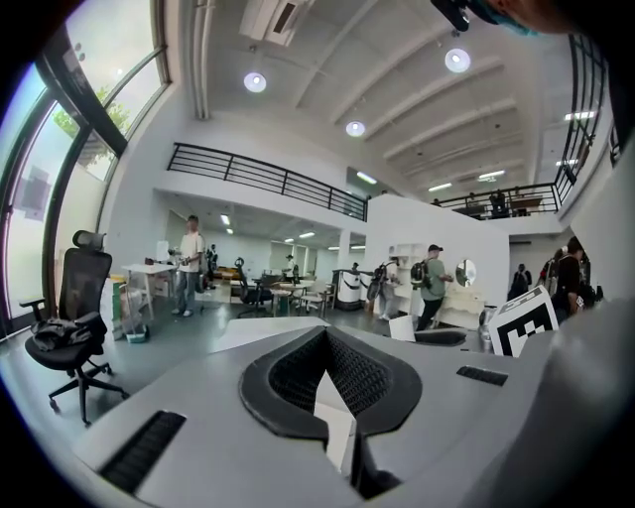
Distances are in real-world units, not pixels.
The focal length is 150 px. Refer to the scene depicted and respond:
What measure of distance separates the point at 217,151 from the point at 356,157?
14.577 ft

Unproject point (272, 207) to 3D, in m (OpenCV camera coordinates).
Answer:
(-1.201, -1.116, 3.462)

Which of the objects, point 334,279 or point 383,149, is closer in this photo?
point 334,279

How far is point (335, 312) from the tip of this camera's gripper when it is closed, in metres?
3.542

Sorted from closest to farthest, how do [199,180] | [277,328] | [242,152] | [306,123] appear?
[277,328] < [199,180] < [242,152] < [306,123]

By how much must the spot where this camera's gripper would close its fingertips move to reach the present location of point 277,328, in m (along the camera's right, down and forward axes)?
(-0.270, 0.390, 0.701)

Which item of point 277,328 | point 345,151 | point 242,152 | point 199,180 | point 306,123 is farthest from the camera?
point 345,151

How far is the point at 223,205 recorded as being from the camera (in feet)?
12.034

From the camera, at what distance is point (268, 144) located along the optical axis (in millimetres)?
3488

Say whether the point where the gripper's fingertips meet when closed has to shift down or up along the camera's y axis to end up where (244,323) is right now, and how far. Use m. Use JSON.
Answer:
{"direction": "down", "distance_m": 0.371}

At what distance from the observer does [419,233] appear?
128.57 inches

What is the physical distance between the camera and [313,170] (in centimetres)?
415.5

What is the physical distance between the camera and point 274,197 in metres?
3.483

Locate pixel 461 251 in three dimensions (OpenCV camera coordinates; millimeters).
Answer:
(2917, -47, 2469)

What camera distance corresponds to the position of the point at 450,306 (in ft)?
7.976

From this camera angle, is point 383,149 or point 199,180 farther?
point 383,149

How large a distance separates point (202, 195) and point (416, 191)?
859.6 cm

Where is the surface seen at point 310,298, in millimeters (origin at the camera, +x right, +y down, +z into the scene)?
(-233, 877, 2885)

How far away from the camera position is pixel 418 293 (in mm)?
3018

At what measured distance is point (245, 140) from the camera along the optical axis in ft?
10.473

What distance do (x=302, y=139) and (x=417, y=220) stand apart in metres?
4.043

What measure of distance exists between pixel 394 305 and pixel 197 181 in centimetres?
550.0

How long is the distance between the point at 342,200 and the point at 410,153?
361.3 cm

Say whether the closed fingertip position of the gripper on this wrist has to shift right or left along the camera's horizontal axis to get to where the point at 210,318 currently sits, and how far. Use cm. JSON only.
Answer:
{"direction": "left", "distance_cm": 189.2}

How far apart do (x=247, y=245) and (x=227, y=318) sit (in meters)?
4.819

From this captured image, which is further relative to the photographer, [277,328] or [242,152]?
[242,152]

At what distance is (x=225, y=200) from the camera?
2964 mm
